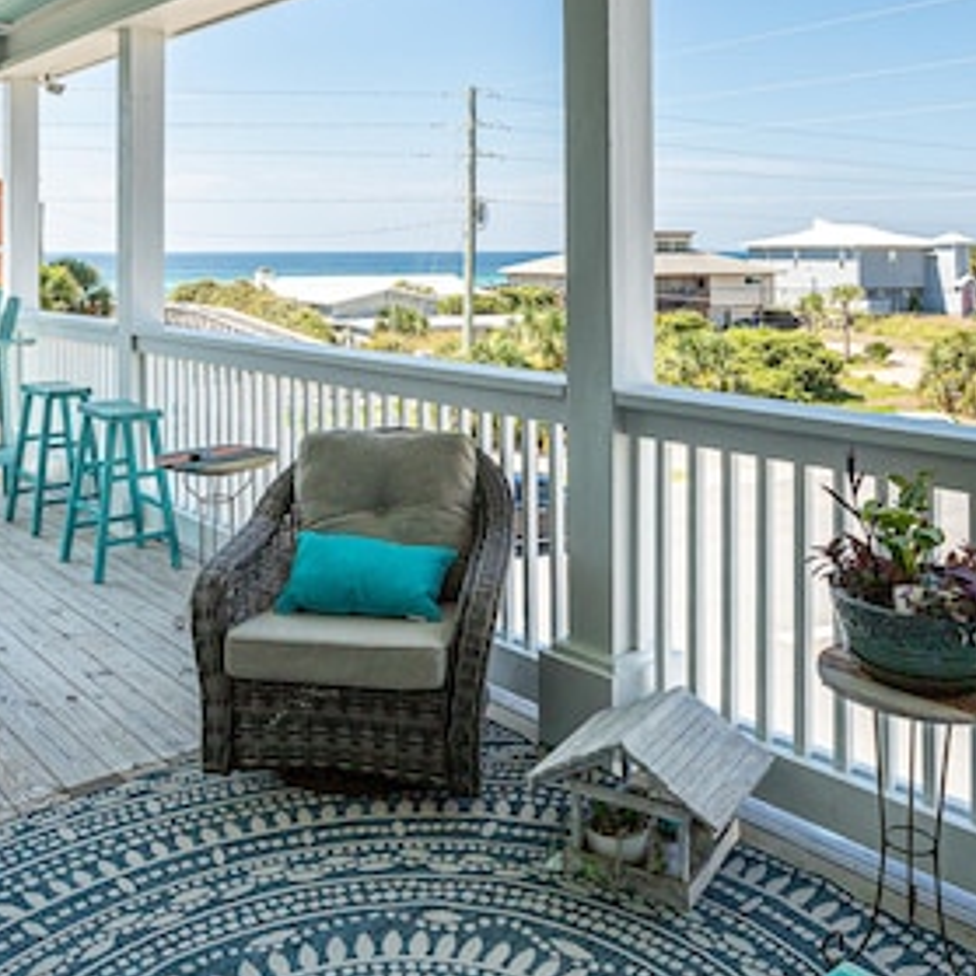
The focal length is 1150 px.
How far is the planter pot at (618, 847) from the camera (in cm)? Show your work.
Edges: (586, 846), (653, 844)
Physical size ≈ 14.9 cm
Size in the image = √((653 − 586)² + (846 − 844)²) = 67 px
Distance from the camera = focal length × physical size / size in the image = 1150 × 14.9 / 67 = 255.7 cm
